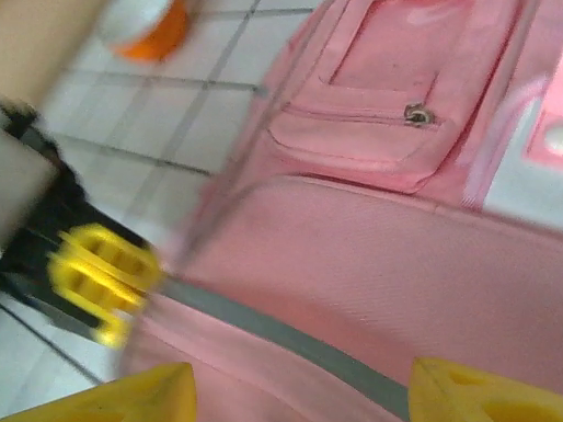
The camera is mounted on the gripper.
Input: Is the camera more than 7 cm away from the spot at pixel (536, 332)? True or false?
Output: True
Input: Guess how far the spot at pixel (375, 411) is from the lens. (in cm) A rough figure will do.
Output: 16 cm
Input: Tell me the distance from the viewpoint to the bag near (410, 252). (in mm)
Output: 185 mm
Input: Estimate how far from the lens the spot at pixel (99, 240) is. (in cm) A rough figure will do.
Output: 22 cm
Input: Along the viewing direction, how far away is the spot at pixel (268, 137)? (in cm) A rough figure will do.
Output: 26 cm
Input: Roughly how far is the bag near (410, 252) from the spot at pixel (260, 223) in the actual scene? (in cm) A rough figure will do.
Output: 8 cm
